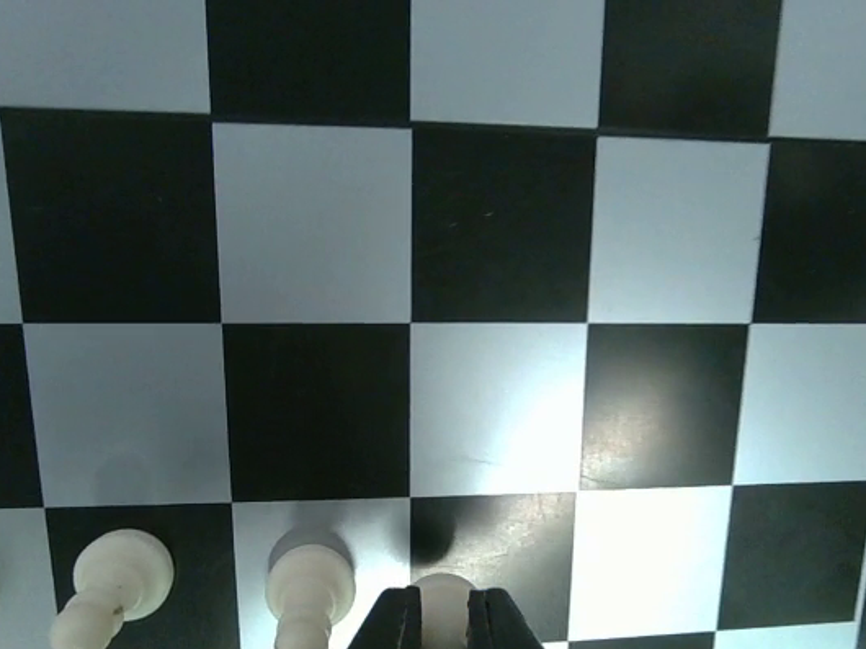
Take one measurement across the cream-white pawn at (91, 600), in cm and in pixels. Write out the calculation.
True size ~ 2.2 cm
Edge pixels: (49, 634), (162, 545)
Size in the image = sqrt((162 - 49)**2 + (634 - 545)**2) = 144 px
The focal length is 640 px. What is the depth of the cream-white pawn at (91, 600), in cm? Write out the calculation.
Depth = focal length * true size / size in the image = 640 * 2.2 / 144 = 9.8 cm
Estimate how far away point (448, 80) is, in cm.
10.3
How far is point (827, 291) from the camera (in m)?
0.118
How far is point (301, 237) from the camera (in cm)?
10.5
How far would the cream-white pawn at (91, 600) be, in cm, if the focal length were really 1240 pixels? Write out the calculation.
Depth = focal length * true size / size in the image = 1240 * 2.2 / 144 = 18.9 cm
